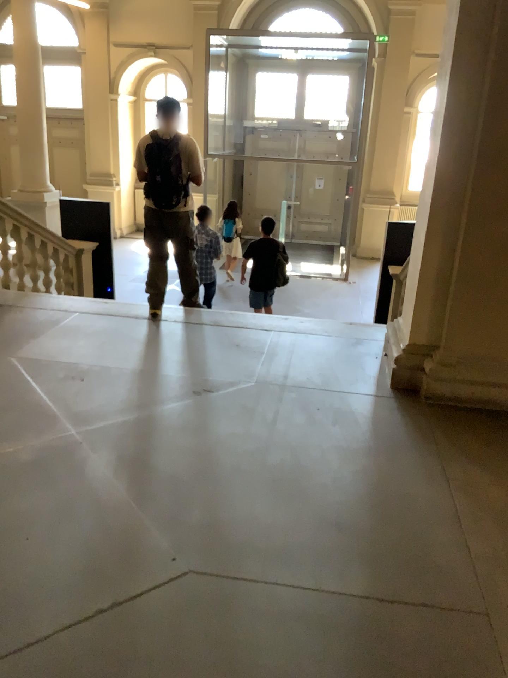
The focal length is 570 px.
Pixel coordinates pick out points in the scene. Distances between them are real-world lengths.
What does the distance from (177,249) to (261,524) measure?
2960mm

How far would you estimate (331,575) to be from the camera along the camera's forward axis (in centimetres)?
203

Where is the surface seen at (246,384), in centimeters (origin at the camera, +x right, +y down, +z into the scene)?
(-4, 32, 353)

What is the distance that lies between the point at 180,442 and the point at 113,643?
120 cm

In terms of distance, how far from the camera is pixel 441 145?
10.3 ft

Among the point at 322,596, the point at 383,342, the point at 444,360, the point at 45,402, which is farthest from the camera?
the point at 383,342

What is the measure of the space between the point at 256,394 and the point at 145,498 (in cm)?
115

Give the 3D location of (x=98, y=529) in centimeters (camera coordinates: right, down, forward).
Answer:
(-60, 76, 219)

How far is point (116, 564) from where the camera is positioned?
2.03 m

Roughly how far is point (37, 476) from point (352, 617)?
145cm

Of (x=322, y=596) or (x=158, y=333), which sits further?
(x=158, y=333)

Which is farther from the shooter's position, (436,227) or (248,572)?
(436,227)

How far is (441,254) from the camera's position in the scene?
330cm

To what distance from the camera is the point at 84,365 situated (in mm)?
3654

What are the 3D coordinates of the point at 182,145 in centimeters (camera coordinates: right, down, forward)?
(-55, -146, 447)

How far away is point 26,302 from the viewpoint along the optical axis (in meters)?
4.96

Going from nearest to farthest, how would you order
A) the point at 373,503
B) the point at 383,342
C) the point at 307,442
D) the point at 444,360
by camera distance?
the point at 373,503
the point at 307,442
the point at 444,360
the point at 383,342

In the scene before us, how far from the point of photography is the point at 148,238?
474cm

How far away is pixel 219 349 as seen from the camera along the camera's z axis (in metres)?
4.05

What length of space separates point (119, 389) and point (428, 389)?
1840 millimetres

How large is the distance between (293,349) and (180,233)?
1435 mm

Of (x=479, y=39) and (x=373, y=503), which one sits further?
(x=479, y=39)

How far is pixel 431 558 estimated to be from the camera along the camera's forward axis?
7.00 ft
